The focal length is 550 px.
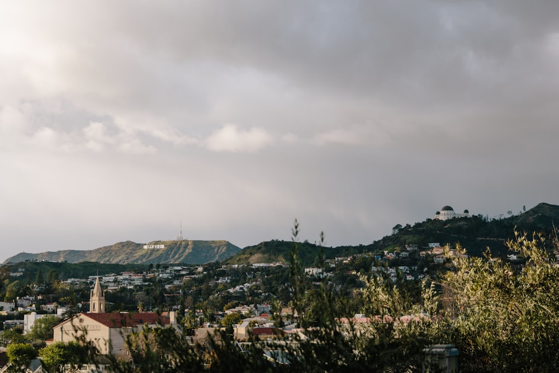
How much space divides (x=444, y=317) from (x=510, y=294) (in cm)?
179

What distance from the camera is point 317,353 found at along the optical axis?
819 centimetres

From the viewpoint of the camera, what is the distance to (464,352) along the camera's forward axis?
12.7 metres

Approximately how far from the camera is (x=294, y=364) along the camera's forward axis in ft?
27.5

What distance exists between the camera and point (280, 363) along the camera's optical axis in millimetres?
9109

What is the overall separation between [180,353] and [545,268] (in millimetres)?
8657

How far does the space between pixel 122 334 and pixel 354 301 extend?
14.3 feet

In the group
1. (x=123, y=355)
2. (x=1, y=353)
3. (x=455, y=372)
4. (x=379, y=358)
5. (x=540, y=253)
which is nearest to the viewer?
(x=379, y=358)

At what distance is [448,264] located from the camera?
13078 millimetres

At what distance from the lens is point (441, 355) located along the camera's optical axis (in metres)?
11.1

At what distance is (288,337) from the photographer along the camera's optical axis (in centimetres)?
1002

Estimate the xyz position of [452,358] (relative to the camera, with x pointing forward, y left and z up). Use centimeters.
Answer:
(1150, -361, -359)

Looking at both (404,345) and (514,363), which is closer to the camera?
(404,345)

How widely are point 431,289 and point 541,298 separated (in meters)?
3.31

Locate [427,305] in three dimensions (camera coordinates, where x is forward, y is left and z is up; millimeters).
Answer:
(14148, -3806, -3039)

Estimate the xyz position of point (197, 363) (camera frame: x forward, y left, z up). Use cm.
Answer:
(827, 124, -266)

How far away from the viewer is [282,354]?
28.5 ft

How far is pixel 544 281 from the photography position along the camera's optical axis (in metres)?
12.5

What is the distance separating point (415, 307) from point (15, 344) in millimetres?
62035

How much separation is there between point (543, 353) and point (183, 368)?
23.4 feet

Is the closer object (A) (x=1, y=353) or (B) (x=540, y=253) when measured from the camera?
(B) (x=540, y=253)

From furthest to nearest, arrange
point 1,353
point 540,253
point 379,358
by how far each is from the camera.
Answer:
point 1,353
point 540,253
point 379,358

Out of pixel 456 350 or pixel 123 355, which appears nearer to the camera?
pixel 456 350
